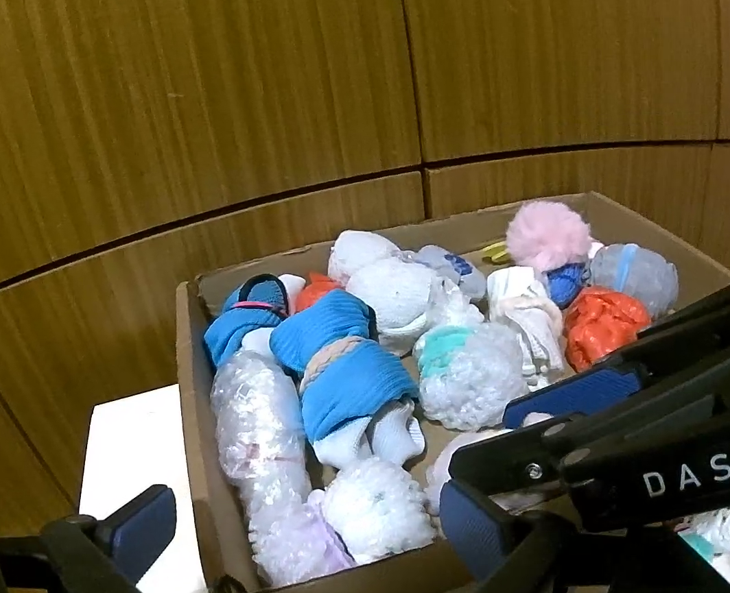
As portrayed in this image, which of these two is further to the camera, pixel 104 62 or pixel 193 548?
pixel 104 62

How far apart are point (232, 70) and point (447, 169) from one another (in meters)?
0.15

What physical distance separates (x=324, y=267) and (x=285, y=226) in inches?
1.41

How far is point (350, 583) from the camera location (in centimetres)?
13.5

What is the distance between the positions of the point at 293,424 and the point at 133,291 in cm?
16.0

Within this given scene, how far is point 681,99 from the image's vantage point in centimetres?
36.1

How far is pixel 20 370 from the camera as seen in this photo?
0.933 ft

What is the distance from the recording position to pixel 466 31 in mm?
289

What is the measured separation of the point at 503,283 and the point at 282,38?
0.18 meters

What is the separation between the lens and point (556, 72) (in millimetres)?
319

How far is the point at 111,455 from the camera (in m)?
0.24

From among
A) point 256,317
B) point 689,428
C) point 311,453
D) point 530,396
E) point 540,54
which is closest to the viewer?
point 689,428

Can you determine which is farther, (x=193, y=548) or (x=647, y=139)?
(x=647, y=139)

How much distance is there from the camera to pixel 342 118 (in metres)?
0.29

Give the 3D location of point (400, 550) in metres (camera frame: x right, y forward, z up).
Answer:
(0.013, 0.148, -0.080)

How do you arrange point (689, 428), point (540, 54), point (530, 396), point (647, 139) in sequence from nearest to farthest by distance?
point (689, 428) < point (530, 396) < point (540, 54) < point (647, 139)

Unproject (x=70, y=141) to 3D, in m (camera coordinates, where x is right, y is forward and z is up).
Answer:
(-0.159, 0.241, 0.092)

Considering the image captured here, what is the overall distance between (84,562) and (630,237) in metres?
0.36

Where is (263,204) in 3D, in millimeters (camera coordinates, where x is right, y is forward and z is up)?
(-60, 301, 56)

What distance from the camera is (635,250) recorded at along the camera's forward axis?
0.27 meters

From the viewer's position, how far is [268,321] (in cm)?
25.5

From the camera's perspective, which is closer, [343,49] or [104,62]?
[104,62]

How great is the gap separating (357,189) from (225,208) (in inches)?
3.22
